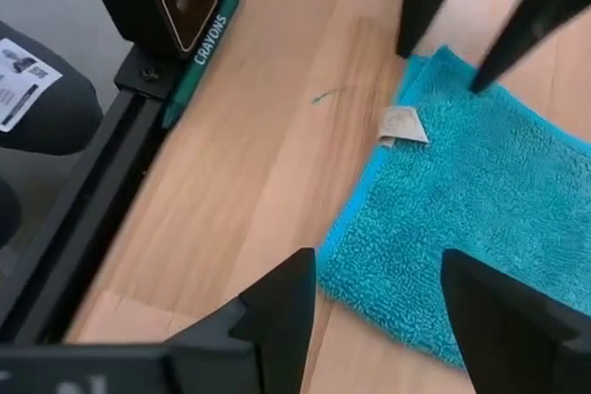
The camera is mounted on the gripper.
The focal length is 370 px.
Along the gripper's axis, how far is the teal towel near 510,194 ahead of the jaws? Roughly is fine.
0.08 m
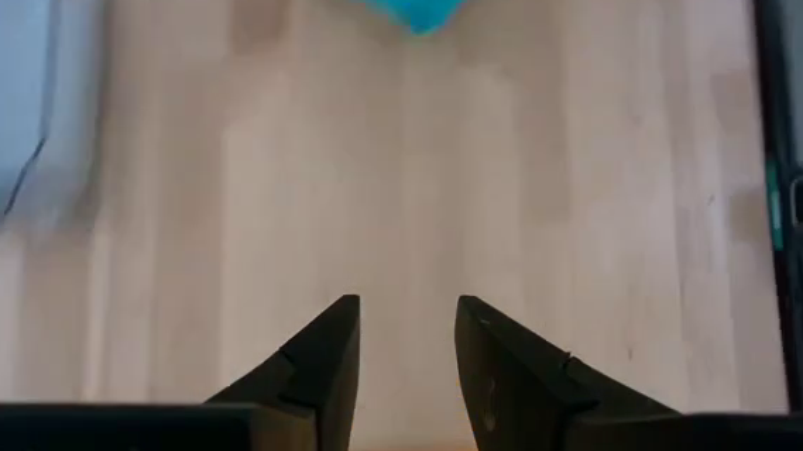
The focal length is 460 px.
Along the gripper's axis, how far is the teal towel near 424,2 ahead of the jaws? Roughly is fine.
0.30 m
